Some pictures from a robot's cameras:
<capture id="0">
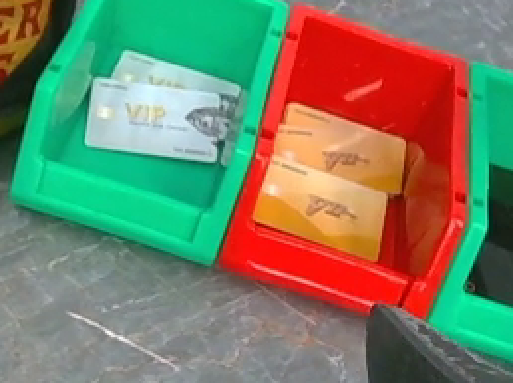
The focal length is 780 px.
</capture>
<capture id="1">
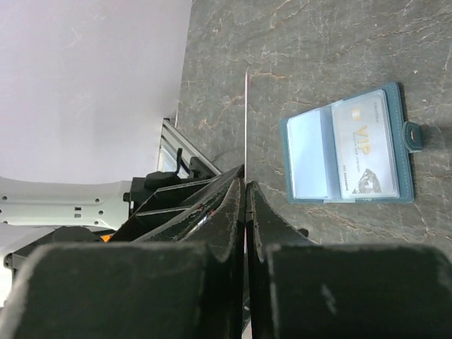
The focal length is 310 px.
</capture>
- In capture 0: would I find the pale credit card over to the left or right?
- left
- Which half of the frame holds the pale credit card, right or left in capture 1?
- right
